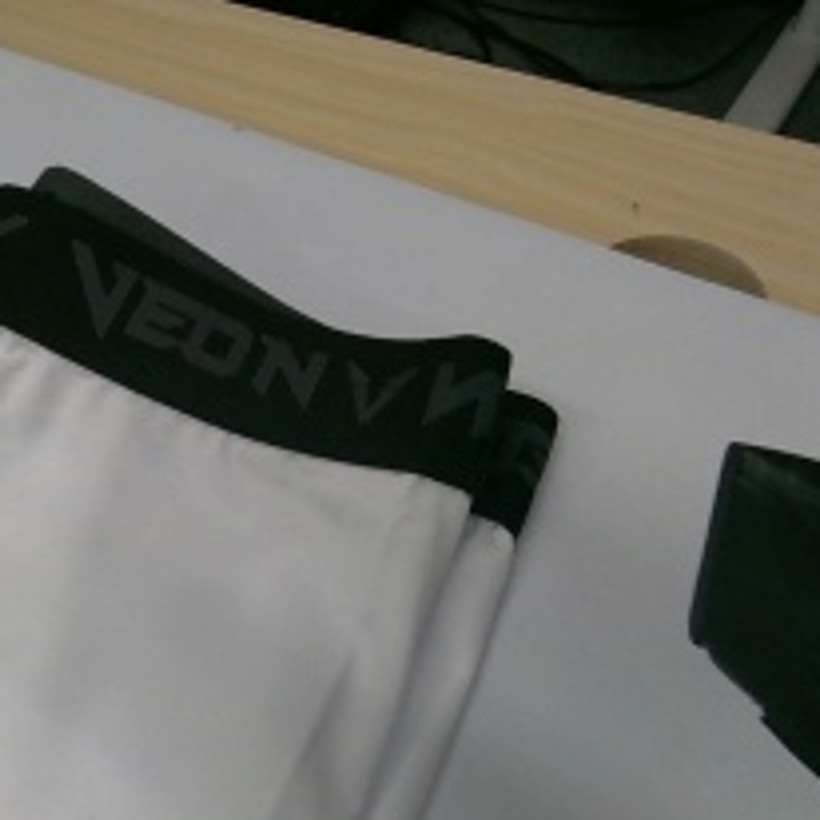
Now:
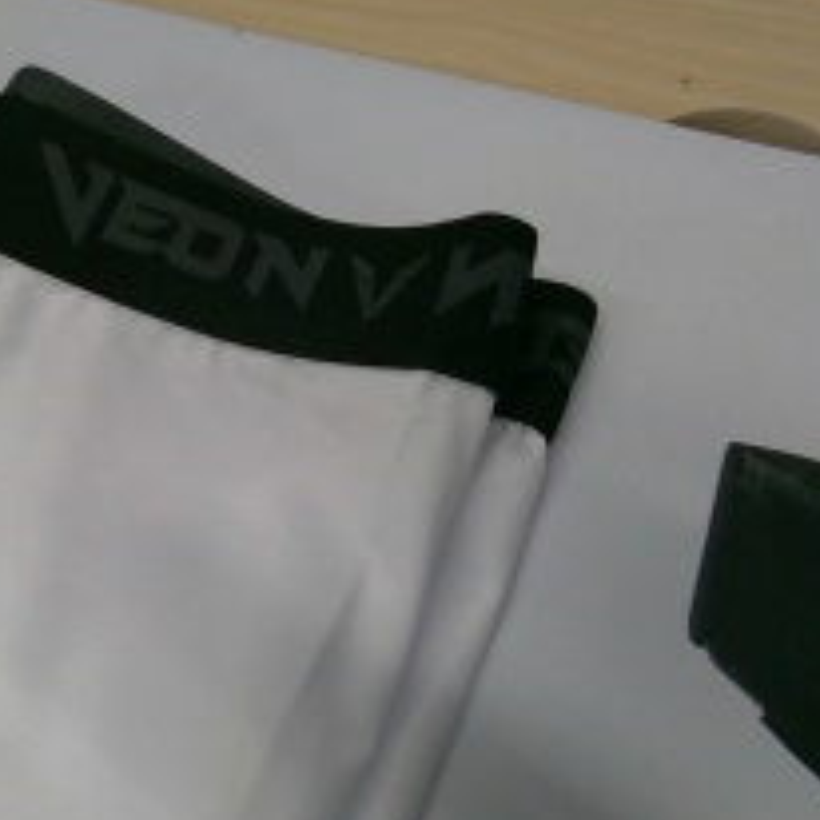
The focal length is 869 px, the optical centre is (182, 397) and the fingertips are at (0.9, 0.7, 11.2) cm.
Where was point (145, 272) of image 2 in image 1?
[162, 366]
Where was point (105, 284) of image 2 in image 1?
[124, 373]
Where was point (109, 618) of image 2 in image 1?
[125, 683]
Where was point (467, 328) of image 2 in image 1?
[450, 437]
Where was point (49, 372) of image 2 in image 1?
[73, 451]
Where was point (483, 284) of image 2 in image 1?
[465, 400]
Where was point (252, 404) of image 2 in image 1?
[258, 492]
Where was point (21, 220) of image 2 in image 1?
[51, 310]
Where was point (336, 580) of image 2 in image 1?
[331, 657]
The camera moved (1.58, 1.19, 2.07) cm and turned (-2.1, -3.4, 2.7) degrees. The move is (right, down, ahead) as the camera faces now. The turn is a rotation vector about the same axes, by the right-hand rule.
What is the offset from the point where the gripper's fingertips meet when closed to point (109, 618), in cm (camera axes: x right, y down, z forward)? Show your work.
Same point in image 1: (125, 683)
Lens distortion: small
Without the rotation = (125, 683) rotated by (2.1, 3.4, -2.7) degrees = (190, 649)
Disparity in x = 190 - 109 = 81 px
Pixels from centre = 190 - 182 = 8 px
Depth = (focal length * move right - pixels from centre * move ahead) / disparity = (869 * 1.58 - 8 * 2.07) / 81 = (1373.02 - 16.56) / 81 = 1356.46 / 81 = 16.7 cm
Right of the camera = (x - centre x) * depth / focal length = (109 - 182) * 16.7 / 869 = -1.4 cm
Down from the camera = (y - centre y) * depth / focal length = (618 - 397) * 16.7 / 869 = 4.2 cm
From the fingertips = (right, down, depth) - fingertips = (-1.4, 4.2, 16.7) - (0.9, 0.7, 11.2) = (-2.3, 3.5, 5.5) cm
Is that point where the fingertips would close? no
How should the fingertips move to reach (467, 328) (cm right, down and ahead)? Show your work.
Same point in image 1: (450, 437)
Lens distortion: small
Without the rotation = (450, 437) rotated by (2.1, 3.4, -2.7) degrees = (508, 391)
Disparity in y = 391 - 328 = 63 px
Pixels from centre = 391 - 397 = -6 px
Depth = (focal length * move down - pixels from centre * move ahead) / disparity = (869 * 1.19 - (-6) * 2.07) / 63 = (1034.11 - (-12.42)) / 63 = 1046.53 / 63 = 16.6 cm
Right of the camera = (x - centre x) * depth / focal length = (467 - 182) * 16.6 / 869 = 5.4 cm
Down from the camera = (y - centre y) * depth / focal length = (328 - 397) * 16.6 / 869 = -1.3 cm
From the fingertips = (right, down, depth) - fingertips = (5.4, -1.3, 16.6) - (0.9, 0.7, 11.2) = (4.5, -2.0, 5.4) cm
Is that point where the fingertips would close? no
